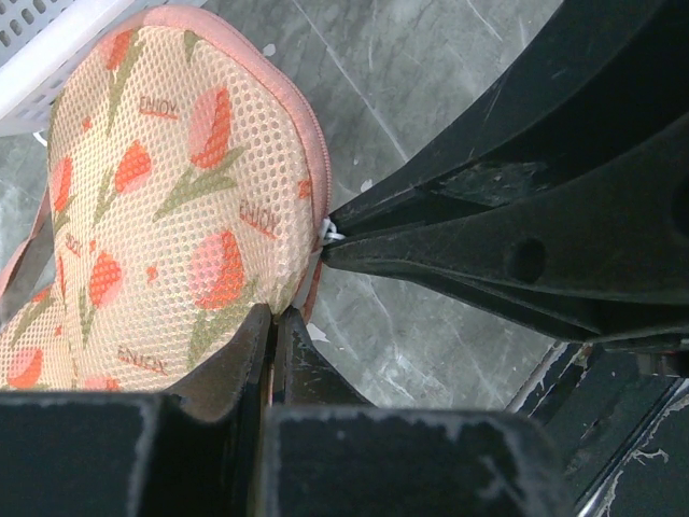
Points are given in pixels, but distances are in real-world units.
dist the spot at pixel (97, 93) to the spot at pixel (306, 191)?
~11.2 cm
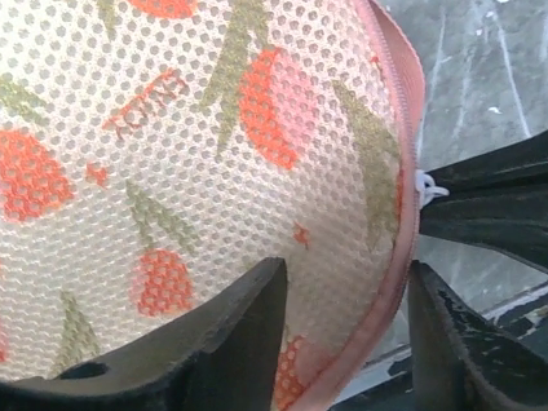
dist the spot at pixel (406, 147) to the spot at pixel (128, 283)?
~7.8 cm
